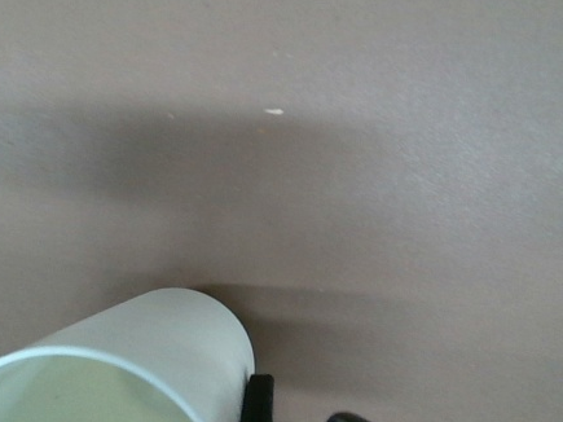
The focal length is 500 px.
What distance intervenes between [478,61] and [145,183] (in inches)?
5.12

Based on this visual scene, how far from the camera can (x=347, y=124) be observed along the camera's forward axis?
18.5 centimetres

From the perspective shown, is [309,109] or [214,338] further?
[309,109]

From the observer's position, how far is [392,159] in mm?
185

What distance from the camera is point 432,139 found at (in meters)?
0.183

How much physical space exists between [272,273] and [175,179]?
2.03 inches

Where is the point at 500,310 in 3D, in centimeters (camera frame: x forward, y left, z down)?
(18.8, -8.2, 3.7)

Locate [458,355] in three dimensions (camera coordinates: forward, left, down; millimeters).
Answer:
(191, -68, 55)

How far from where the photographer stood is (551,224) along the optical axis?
0.604 feet

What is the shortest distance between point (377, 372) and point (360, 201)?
0.220 feet

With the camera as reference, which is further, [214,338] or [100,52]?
[100,52]

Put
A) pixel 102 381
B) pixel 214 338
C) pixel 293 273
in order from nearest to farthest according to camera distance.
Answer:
pixel 214 338
pixel 102 381
pixel 293 273

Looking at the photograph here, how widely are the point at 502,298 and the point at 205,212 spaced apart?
117 millimetres

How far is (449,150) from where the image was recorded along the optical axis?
183 millimetres

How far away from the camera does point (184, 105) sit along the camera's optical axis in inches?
7.37

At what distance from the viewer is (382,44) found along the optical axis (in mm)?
181

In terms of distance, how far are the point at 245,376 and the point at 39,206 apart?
0.347 feet

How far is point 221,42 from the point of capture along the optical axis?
18.4 cm

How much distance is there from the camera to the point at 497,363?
19.0 cm

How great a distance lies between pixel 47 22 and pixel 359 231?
0.141 meters

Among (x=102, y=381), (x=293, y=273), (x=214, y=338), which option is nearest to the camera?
(x=214, y=338)

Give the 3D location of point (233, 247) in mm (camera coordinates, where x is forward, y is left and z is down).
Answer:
(192, 18, 14)

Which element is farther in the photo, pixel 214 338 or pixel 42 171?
pixel 42 171
